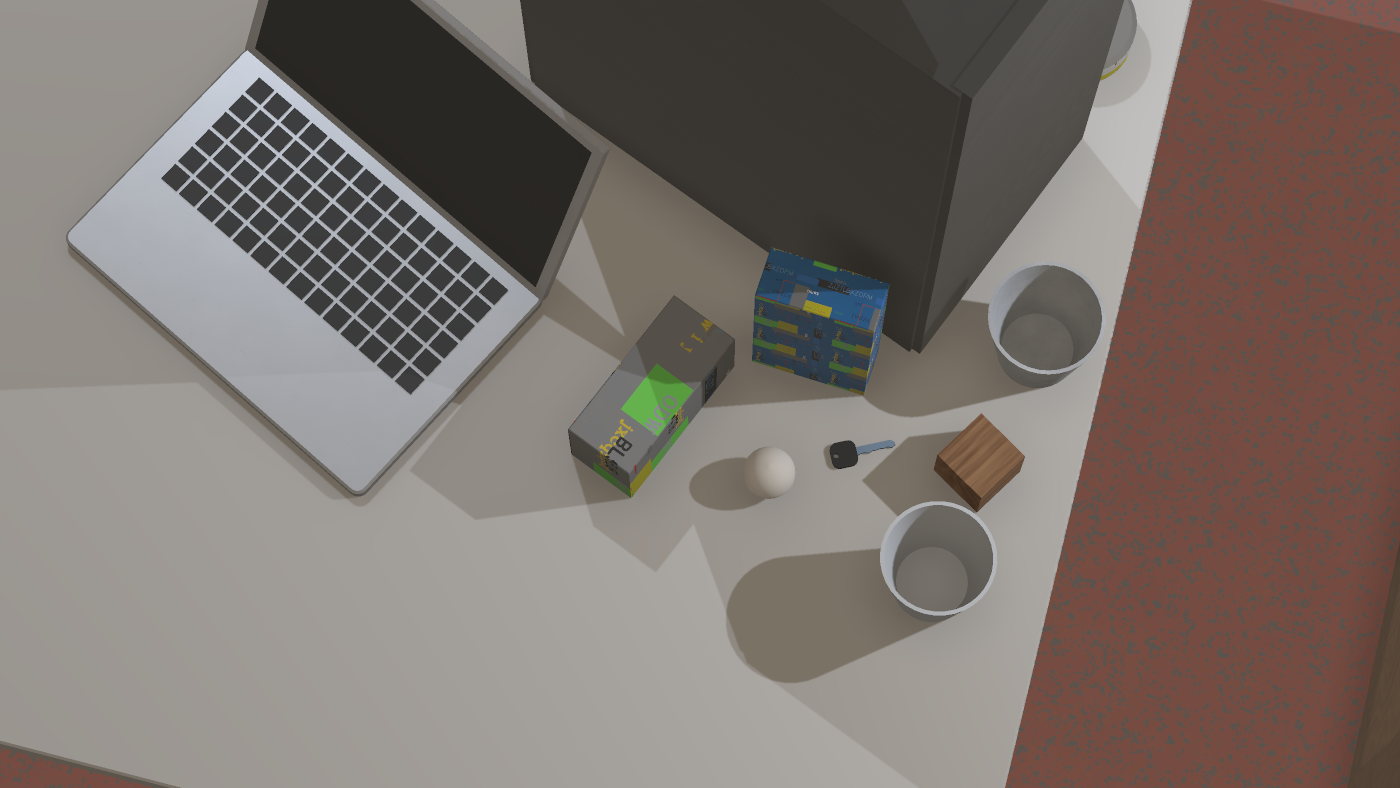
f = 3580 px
The cube near 979,462 appears at a camera distance of 2.7 m.
Seen from the camera, the cup near 938,560 lies at a depth of 2.7 m.
Relative to the camera, the box near 818,320 sits at a depth of 2.6 m.
The Euclidean distance from the cube near 979,462 to the surface at 1333,439 measures 0.8 m.
The estimated distance from the box near 818,320 to the cup near 938,560 is 0.2 m.
The depth of the surface at 1388,659 is 3.2 m.
The distance from the surface at 965,98 to the key near 852,452 is 0.6 m.
